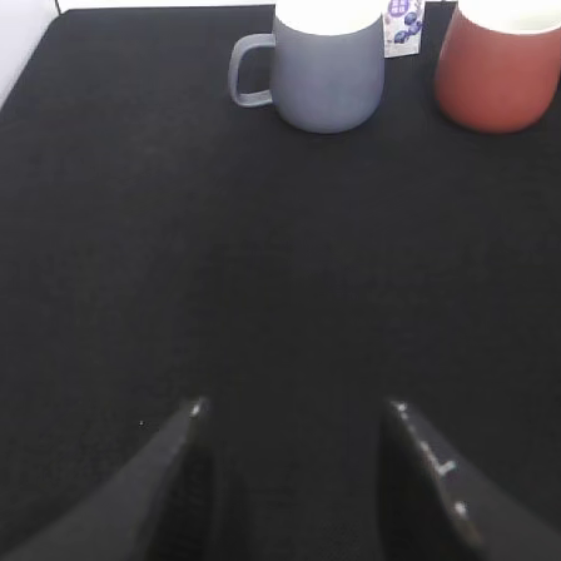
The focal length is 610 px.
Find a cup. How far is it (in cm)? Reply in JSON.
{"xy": [497, 74], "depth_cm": 42.9}
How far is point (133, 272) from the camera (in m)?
0.382
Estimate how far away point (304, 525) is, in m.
0.277
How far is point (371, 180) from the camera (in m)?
0.433
